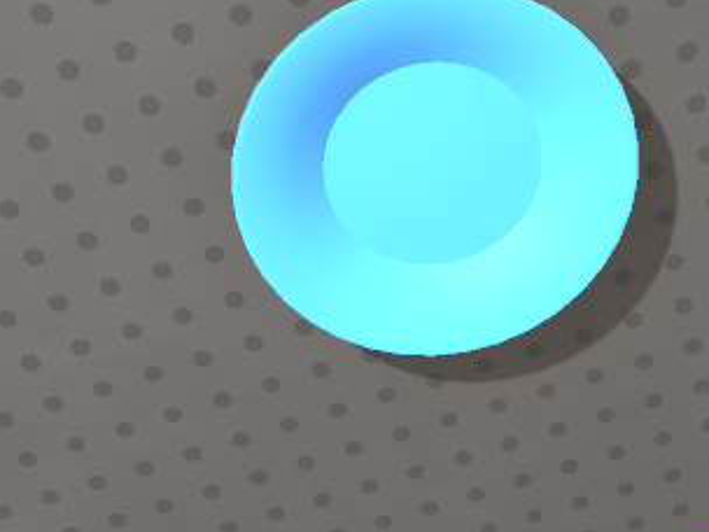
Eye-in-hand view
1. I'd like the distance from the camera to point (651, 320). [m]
0.430 metres
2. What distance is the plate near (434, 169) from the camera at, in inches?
15.3 inches
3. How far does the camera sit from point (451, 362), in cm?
43.6 centimetres
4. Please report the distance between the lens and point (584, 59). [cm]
35.8 centimetres
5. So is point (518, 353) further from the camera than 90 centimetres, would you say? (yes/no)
No
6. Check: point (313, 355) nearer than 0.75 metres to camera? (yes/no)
Yes
